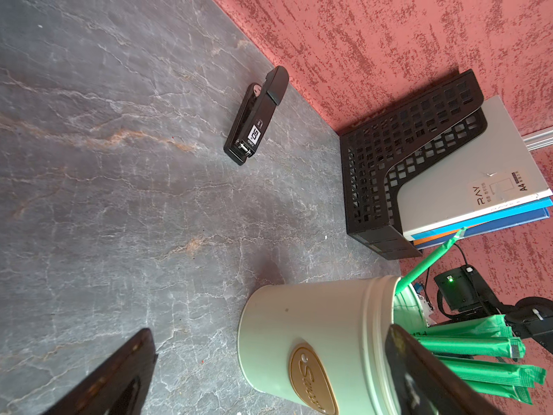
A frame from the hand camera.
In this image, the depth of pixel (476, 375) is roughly 7.6 inches.
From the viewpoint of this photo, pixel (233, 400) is 8.9 inches away.
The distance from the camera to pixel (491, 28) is 16.3 inches.
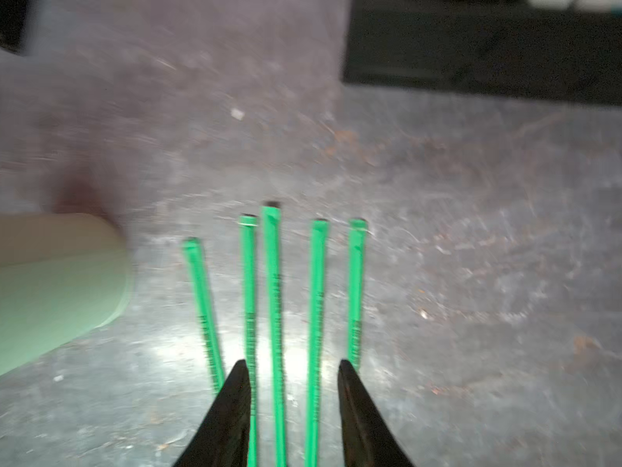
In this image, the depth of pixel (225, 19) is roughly 8.9 inches.
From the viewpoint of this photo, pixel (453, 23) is 5.7 inches away.
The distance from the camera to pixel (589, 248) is 9.0 inches.
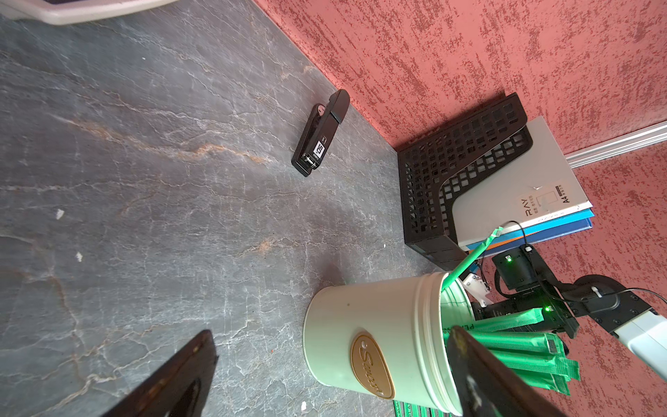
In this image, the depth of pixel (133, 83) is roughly 8.2 inches.
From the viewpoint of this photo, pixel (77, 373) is 5.6 inches away.
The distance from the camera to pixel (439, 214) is 20.0 inches.
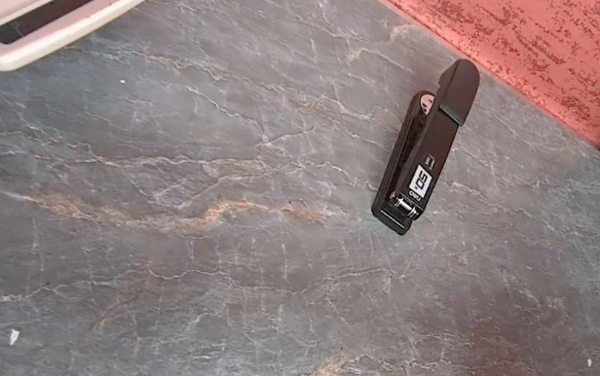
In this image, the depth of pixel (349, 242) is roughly 13.8 inches.
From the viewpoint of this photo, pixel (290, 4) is 17.2 inches away.
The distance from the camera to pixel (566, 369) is 15.3 inches.
